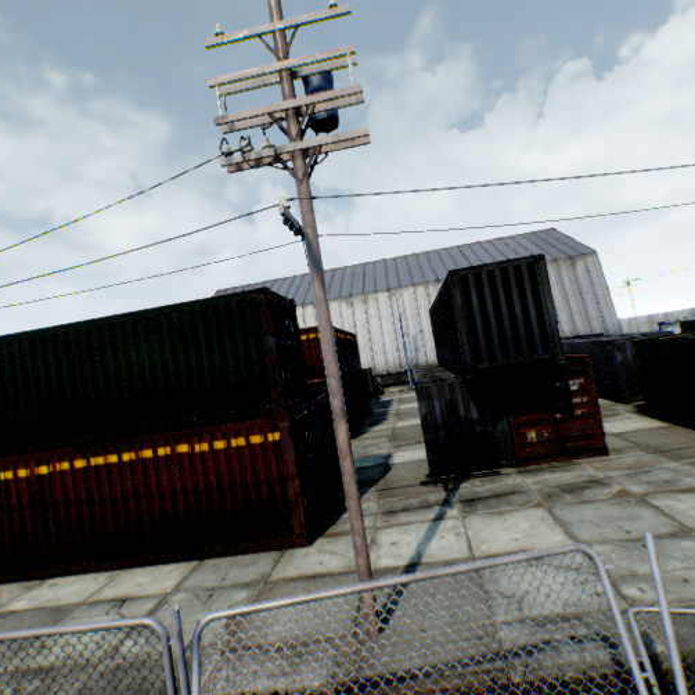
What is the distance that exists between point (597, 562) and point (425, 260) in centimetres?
5548

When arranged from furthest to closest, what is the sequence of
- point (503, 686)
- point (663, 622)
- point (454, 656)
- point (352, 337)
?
point (352, 337) → point (454, 656) → point (503, 686) → point (663, 622)

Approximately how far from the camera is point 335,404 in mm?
6644

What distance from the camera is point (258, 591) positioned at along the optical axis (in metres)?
8.52

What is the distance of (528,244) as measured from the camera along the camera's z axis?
54.6 meters

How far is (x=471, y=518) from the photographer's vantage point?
33.4 ft

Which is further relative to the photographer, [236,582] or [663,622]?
[236,582]

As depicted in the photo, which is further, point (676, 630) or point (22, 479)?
point (22, 479)

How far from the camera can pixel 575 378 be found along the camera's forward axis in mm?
13130

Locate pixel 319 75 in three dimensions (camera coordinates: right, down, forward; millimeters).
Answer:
(-445, -4387, 7003)

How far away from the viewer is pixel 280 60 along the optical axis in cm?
680

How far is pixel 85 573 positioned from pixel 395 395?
3396 cm

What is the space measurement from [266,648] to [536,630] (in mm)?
3858

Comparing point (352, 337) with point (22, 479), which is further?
point (352, 337)

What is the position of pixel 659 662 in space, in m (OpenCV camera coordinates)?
(3.56, 3.58, 5.07)

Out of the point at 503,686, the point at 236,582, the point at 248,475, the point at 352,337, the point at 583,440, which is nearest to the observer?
the point at 503,686

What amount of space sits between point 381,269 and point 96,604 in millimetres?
51974

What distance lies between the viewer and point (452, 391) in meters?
13.7

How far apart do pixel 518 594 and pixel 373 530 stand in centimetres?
411

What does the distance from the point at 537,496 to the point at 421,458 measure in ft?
19.5

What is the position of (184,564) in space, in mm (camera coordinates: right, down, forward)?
(-3711, 4960, 10470)

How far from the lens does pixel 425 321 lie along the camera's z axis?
4881cm

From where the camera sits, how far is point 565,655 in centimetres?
549
